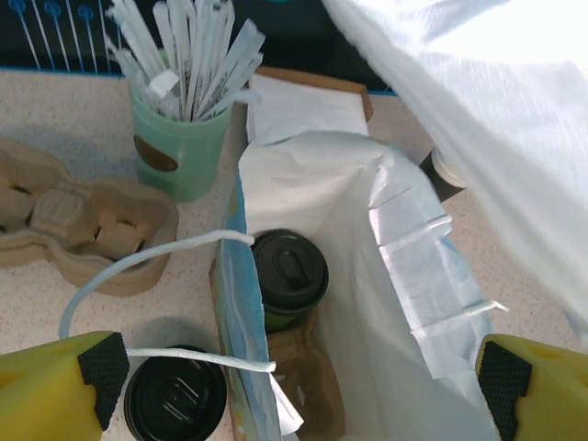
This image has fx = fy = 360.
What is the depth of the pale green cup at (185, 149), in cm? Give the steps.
True span ≈ 9.6 cm
Edge pixels: (133, 140), (219, 156)
Span in the image = √((219 - 133)² + (156 - 140)²) = 87 px
Distance from the camera = focal length · true span / span in the image = 360 · 9.6 / 87 = 39.7 cm
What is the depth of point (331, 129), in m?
0.565
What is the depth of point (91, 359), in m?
0.080
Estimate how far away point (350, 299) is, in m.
0.343
